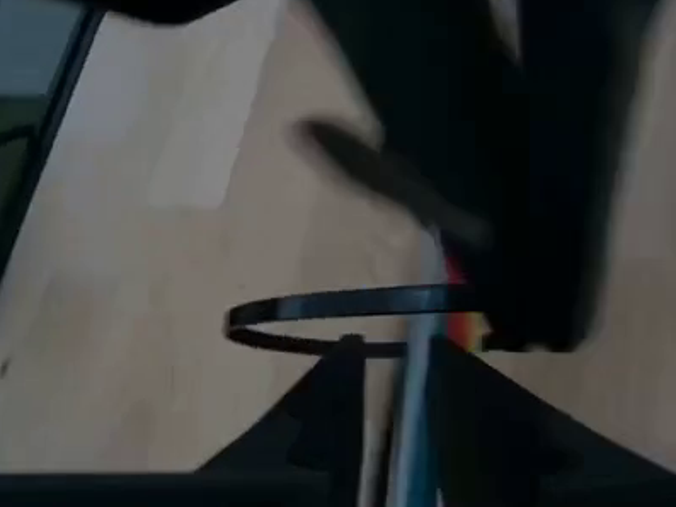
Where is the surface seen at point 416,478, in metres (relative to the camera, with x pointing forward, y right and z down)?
(0.177, 0.025, 0.073)

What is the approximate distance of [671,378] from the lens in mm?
169

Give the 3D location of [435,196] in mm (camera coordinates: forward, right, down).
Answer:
(75, 13, -8)

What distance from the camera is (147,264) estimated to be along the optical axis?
0.248 metres

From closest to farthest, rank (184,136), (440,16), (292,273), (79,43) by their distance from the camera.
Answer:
(440,16) → (292,273) → (184,136) → (79,43)

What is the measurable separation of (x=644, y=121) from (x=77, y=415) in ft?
0.819

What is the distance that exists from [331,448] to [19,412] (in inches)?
9.08

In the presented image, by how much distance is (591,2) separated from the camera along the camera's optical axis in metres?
0.062

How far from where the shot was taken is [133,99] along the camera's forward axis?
289 mm

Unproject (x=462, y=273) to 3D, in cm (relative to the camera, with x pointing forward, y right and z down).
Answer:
(8.3, 1.9, 0.3)

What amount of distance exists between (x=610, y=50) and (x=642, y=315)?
0.142m

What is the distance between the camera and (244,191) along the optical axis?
0.245 metres

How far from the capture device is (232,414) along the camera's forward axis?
0.210 meters

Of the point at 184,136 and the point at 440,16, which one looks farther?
the point at 184,136

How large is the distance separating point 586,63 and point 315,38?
0.707 ft

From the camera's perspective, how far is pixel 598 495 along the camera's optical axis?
0.149 ft

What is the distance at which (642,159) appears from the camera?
19.3cm

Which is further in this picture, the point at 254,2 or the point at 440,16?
the point at 254,2

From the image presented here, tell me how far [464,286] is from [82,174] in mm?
252

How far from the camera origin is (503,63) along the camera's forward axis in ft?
0.230

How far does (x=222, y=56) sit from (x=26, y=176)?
0.401 feet

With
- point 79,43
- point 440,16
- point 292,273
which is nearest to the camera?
point 440,16
